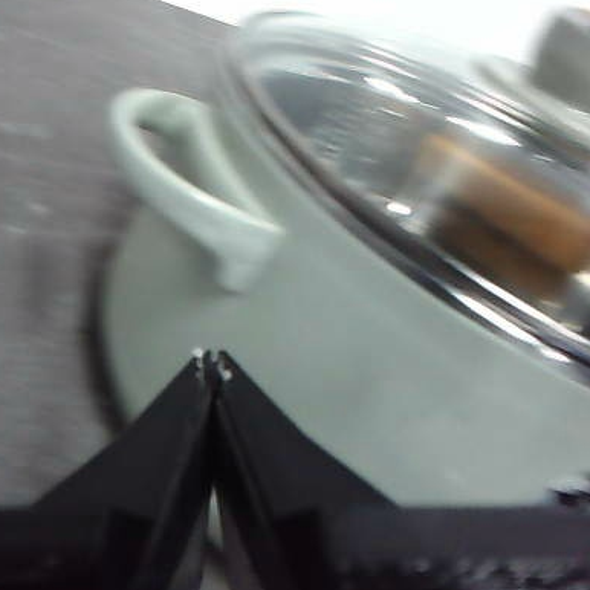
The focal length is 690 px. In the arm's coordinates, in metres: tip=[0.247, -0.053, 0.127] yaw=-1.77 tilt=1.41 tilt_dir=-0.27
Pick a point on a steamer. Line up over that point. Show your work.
Steamer: pixel (321, 340)
Spot straight below the gripper: below the picture
Offset right in the picture ≈ 0.040 m
Offset up in the picture ≈ 0.049 m
Picture right, in the arm's axes = (cos(yaw), sin(yaw)) = (cos(-1.77), sin(-1.77)) = (-0.198, -0.980)
Picture up, in the arm's axes = (-sin(yaw), cos(yaw)) = (0.980, -0.198)
Move = offset right × picture right + offset up × picture up = 0.040 × (-0.198, -0.980) + 0.049 × (0.980, -0.198) = (0.040, -0.049) m
New position = tip + move = (0.247, -0.053) + (0.040, -0.049) = (0.287, -0.102) m
Length of the move = √(0.040² + (-0.049)²) = 0.063 m
Lined up before the move (within 0.02 m)? 0.063 ≥ 0.02, so no
